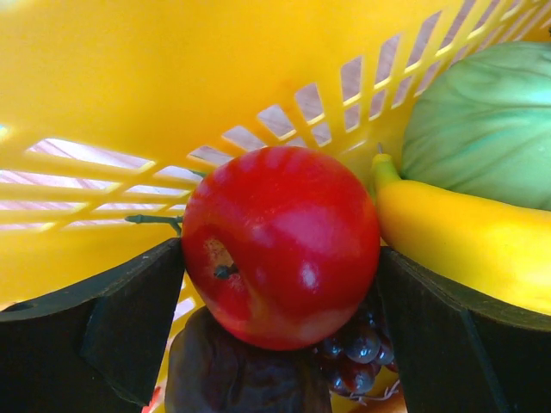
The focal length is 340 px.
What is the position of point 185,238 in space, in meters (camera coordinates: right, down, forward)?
(-0.037, 0.011, 0.130)

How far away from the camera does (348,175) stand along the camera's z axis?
0.423 feet

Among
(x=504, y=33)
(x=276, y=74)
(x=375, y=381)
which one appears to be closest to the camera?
(x=276, y=74)

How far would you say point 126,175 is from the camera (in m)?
0.111

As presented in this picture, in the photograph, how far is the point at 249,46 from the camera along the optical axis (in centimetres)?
8.2

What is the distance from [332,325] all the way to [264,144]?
8.0 centimetres

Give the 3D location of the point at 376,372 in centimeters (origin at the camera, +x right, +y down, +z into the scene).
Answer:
(5.2, 8.8, 18.0)

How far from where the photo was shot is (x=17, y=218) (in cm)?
10.2

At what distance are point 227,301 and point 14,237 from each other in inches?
2.97

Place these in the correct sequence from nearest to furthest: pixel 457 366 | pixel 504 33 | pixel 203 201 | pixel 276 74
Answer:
pixel 457 366, pixel 276 74, pixel 203 201, pixel 504 33

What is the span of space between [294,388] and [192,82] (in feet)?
0.394

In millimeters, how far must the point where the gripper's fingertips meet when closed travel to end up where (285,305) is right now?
40

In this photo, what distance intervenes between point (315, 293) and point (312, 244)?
0.055 feet

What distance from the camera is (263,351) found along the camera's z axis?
0.141 m

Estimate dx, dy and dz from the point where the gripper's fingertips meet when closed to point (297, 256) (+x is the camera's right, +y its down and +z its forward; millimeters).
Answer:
(6, -3, -42)

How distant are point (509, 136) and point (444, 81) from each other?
0.130 ft

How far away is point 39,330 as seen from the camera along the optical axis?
0.200ft

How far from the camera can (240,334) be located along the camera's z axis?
0.127 meters

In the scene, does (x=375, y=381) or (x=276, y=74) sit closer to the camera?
(x=276, y=74)

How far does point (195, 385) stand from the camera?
0.135 m

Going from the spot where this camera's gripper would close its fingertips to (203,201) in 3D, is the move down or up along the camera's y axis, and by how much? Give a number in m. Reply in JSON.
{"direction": "up", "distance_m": 0.021}

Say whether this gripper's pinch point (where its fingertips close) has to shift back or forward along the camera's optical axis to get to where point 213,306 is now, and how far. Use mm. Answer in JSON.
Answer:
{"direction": "back", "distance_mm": 21}

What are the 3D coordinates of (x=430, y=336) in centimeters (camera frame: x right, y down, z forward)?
(4.2, 3.6, 9.3)

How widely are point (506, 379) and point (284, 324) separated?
0.222ft

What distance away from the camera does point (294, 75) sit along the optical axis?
10.5 cm

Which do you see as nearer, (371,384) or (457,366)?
(457,366)

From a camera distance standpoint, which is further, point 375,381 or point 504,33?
point 375,381
